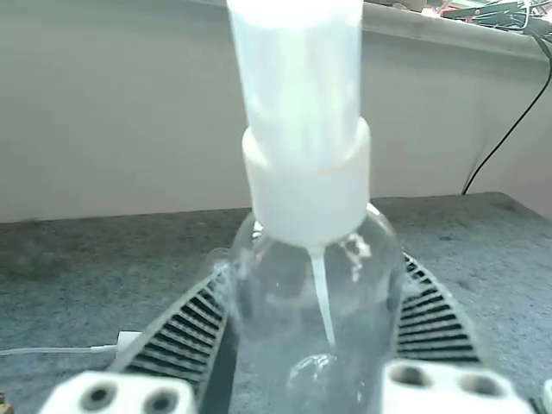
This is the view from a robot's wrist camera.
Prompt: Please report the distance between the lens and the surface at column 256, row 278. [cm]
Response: 10.8

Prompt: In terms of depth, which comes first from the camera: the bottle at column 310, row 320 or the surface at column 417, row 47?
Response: bottle at column 310, row 320

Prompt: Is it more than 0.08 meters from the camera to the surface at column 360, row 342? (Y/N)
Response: Y

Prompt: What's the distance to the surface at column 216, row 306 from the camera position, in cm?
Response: 11.1

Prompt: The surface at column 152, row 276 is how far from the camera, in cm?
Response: 36.1

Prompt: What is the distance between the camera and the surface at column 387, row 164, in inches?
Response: 23.5

